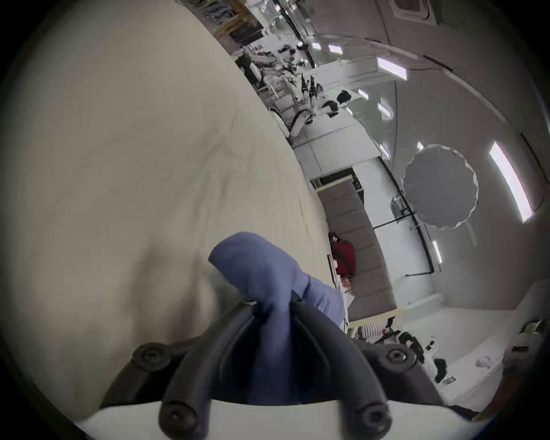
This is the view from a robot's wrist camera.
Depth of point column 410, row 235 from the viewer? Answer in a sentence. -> Seen from the camera, point column 410, row 235 lies at a depth of 5.33 m.
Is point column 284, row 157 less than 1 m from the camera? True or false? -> true
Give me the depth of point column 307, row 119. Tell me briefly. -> Point column 307, row 119 is at a depth of 2.24 m.
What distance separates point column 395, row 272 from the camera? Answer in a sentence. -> The estimated depth of point column 395, row 272 from the camera is 5.27 m.
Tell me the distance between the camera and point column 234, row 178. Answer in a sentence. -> The distance between the camera and point column 234, row 178 comes out to 0.22 m.
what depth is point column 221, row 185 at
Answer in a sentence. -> In camera coordinates, point column 221, row 185 has a depth of 0.18 m.
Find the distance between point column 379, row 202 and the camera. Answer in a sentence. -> The photo places point column 379, row 202 at a depth of 6.16 m.
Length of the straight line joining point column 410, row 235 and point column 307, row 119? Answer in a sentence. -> A string stretched from point column 410, row 235 to point column 307, row 119 would measure 6.42 m.
